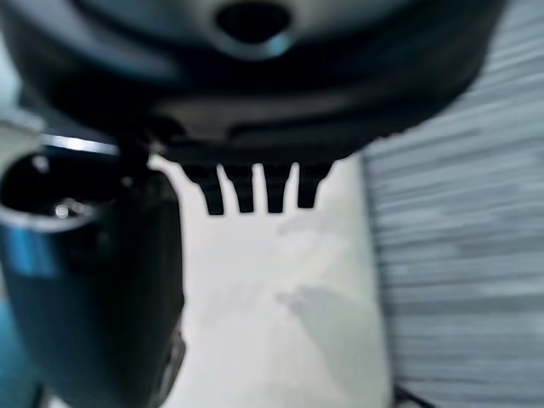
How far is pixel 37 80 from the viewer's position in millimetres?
48

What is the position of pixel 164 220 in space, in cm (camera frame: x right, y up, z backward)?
(-3.2, -0.2, -7.6)

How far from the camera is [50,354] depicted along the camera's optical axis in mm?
67

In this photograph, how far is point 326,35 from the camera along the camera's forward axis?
0.148 feet

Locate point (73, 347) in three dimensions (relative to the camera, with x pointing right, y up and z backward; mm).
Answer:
(-51, -35, -67)

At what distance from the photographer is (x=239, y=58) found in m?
0.05

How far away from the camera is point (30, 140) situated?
567 mm

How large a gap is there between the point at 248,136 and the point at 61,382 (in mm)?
86

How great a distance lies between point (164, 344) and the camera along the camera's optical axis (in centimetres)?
8.9

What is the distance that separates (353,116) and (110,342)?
8.4cm

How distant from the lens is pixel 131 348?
75 millimetres

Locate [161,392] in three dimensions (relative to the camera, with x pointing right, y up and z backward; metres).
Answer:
(-0.041, -0.067, -0.097)

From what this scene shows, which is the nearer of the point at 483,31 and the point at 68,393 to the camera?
the point at 483,31

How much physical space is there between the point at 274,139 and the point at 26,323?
0.08m

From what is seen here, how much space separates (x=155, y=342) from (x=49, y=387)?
0.03m

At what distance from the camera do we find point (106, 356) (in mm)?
71

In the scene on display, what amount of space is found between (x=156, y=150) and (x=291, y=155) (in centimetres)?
3.5

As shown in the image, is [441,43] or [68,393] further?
[68,393]

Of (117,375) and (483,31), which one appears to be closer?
(483,31)

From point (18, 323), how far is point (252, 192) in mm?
98

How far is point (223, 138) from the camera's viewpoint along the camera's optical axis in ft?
0.20
